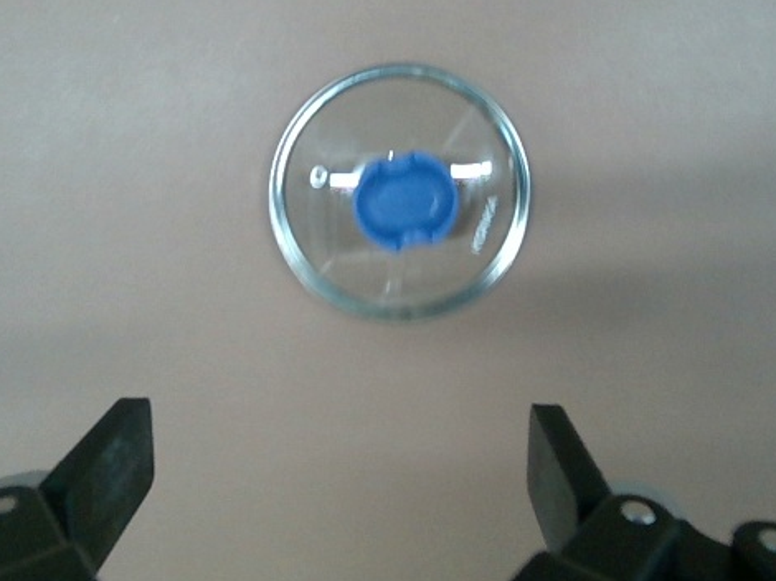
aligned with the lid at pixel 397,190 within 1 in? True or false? false
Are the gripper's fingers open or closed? The gripper's fingers are open.
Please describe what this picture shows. A round, transparent lid with a blue knob rests on a plain, light-coloured surface, with two black gripper fingers visible at the bottom of the view.
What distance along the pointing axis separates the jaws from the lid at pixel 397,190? 8.5 in
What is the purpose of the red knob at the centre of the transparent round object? The knob at the centre is blue, not red, and it appears to serve as a handle.
